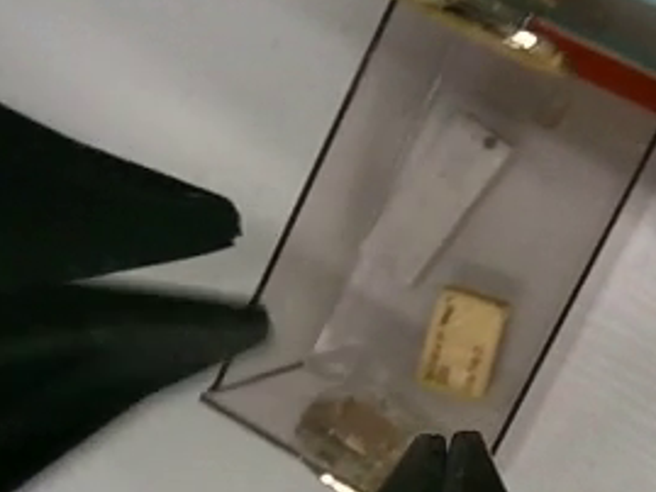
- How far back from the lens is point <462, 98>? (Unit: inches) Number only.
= 12.3
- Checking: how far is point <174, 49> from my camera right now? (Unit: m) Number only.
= 0.350
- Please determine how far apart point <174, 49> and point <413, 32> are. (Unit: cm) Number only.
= 8.5
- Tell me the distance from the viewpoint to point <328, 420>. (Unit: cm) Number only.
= 29.2
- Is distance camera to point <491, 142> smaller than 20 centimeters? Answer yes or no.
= No
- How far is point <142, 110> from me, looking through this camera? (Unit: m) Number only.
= 0.354
